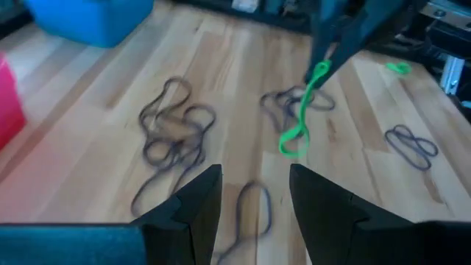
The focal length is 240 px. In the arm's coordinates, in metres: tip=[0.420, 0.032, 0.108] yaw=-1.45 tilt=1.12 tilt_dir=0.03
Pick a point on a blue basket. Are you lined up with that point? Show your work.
Blue basket: at (96, 22)
Going straight down, the gripper lands at: (224, 256)
Offset right in the image: about -0.190 m
Offset up in the image: about 0.264 m
Image right, in the arm's axes = (cos(yaw), sin(yaw)) = (cos(-1.45), sin(-1.45)) = (0.121, -0.993)
Image up, in the arm's axes = (-sin(yaw), cos(yaw)) = (0.993, 0.121)
Move = offset right * image right + offset up * image up = -0.190 * (0.121, -0.993) + 0.264 * (0.993, 0.121) = (0.239, 0.221) m
Target = tip + move = (0.420, 0.032) + (0.239, 0.221) = (0.659, 0.253) m
Length of the move = sqrt(0.239^2 + 0.221^2) = 0.326 m
Lined up (within 0.02 m)? 0.326 >= 0.02, so no
